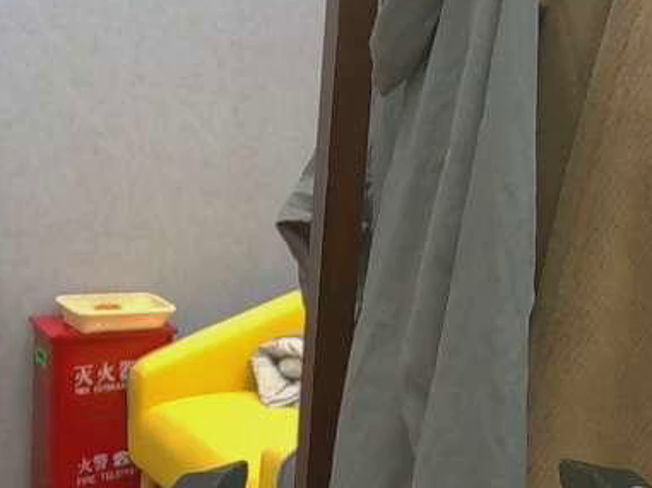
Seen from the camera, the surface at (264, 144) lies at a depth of 2.3 meters.
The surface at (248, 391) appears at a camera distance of 2.0 meters.
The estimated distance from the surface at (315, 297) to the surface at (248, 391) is 1.4 meters.
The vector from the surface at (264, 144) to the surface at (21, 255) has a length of 0.8 meters.
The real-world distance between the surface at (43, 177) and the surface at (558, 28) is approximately 1.7 meters.
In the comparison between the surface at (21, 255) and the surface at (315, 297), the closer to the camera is the surface at (315, 297).
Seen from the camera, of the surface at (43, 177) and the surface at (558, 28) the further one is the surface at (43, 177).
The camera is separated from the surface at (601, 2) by 0.4 meters.
